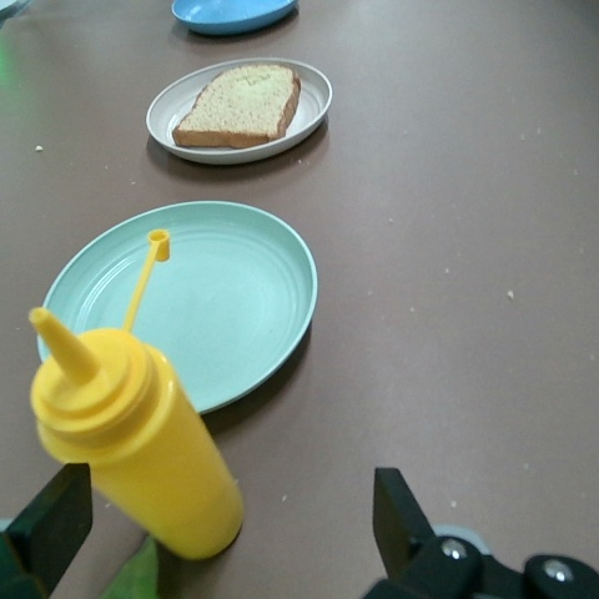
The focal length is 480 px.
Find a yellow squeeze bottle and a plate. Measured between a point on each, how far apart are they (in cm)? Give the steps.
Yellow squeeze bottle: pixel (114, 411), depth ≈ 13.8 cm
Plate: pixel (172, 102), depth ≈ 53.4 cm
Gap across the image ≈ 26.0 cm
Depth gap = 53.4 − 13.8 = 39.6 cm
Total distance = √(gap across the image² + depth gap²) = √(26.0² + 39.6²) = 47.4 cm
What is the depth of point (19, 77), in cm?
68.3
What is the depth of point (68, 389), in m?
0.140
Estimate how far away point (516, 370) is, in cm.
29.5
